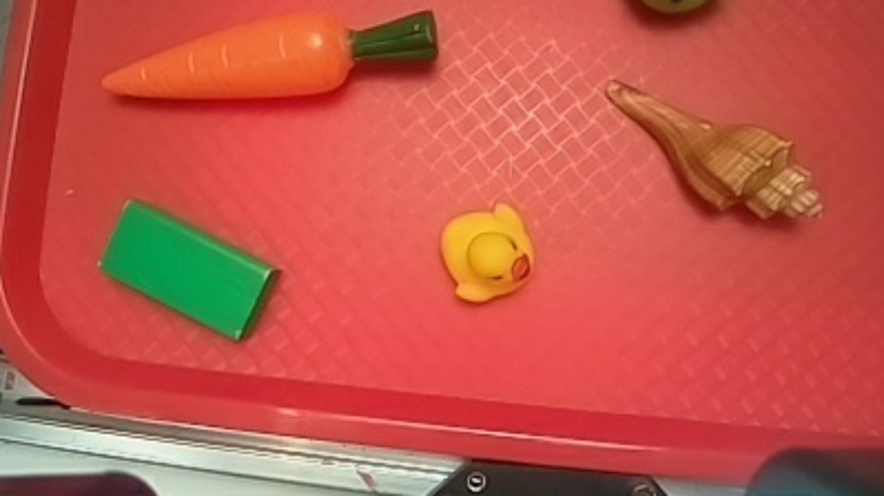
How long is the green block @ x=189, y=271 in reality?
2.5 inches
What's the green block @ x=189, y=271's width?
1.2 inches
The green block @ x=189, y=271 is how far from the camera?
10.6 inches
